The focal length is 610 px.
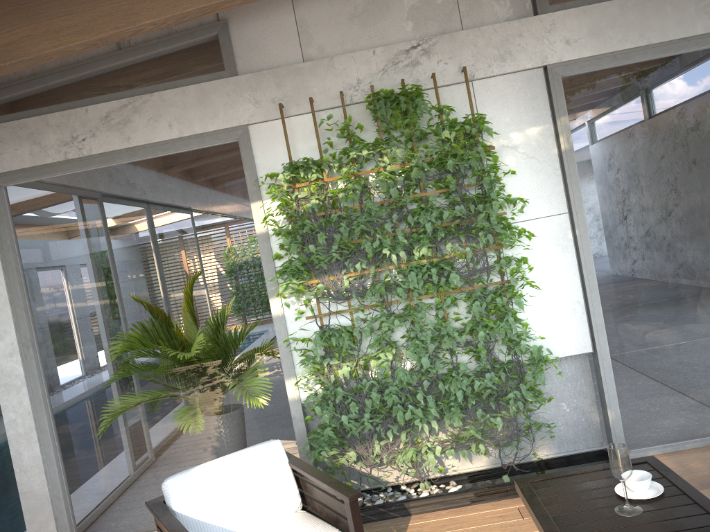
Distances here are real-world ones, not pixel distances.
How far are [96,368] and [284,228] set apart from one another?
1656 millimetres

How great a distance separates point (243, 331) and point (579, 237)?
232 cm

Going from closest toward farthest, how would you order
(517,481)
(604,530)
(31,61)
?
(604,530) → (517,481) → (31,61)

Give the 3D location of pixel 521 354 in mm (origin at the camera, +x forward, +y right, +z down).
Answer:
(3857, 1046, 555)

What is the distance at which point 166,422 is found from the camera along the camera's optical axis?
4.22 metres

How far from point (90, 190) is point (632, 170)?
3626 mm

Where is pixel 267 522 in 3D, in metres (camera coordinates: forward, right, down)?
(3.17, -0.45, 1.32)

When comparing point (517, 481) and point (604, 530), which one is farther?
point (517, 481)

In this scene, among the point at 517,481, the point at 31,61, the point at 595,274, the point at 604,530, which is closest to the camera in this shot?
the point at 604,530

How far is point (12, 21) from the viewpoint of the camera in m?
3.59

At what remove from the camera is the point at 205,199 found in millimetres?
4149

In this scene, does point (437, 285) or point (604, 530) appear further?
point (437, 285)

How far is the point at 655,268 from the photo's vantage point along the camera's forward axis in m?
4.06

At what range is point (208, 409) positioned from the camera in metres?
4.21

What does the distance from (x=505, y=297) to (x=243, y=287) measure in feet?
5.69

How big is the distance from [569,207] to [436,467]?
6.49 feet

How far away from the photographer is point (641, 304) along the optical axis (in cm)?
408

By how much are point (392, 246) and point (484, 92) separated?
1.20m

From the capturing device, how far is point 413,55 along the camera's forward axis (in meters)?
4.01

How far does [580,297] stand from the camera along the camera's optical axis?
407 cm

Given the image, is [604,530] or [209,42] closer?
[604,530]

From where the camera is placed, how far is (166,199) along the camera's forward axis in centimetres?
416

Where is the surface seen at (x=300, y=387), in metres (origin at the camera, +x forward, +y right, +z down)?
(4.05, -0.36, 0.80)
